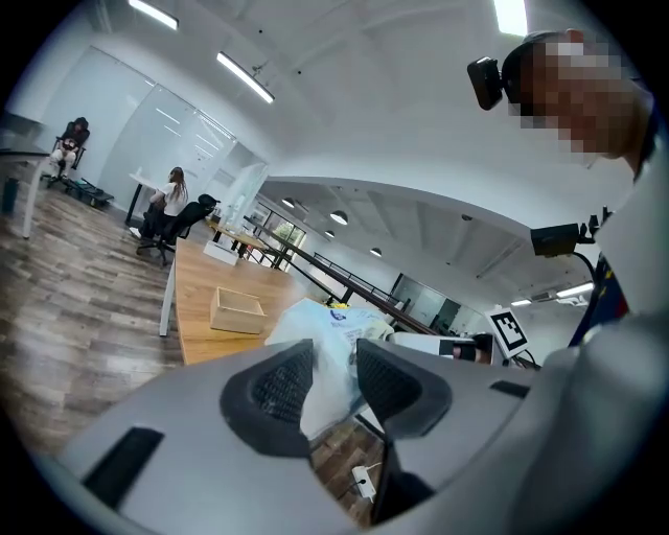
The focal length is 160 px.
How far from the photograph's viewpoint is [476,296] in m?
4.709

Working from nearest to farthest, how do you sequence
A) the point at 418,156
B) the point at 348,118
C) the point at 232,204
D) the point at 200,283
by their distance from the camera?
the point at 200,283 → the point at 418,156 → the point at 348,118 → the point at 232,204

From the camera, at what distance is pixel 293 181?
9.662 feet

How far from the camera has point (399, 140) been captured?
1.636 meters

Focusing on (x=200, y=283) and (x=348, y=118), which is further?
(x=348, y=118)

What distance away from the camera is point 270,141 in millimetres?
2860

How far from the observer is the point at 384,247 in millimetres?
6497

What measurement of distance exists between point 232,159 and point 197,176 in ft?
3.274

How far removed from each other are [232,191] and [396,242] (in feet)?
19.781

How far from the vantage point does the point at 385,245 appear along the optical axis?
648.3 cm

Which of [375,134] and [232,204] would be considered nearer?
[375,134]

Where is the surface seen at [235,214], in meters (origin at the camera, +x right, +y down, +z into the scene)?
(-2.301, -1.193, 3.260)

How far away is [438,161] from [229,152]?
363.3 cm

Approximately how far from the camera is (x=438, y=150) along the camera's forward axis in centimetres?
134.2

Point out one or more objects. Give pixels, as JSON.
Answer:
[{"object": "box", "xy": [238, 309]}, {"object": "packet", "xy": [329, 339]}]

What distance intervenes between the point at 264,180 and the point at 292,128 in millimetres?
1378

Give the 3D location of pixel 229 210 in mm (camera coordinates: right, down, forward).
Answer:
(-2572, -1356, 3360)

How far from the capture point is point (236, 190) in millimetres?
3328
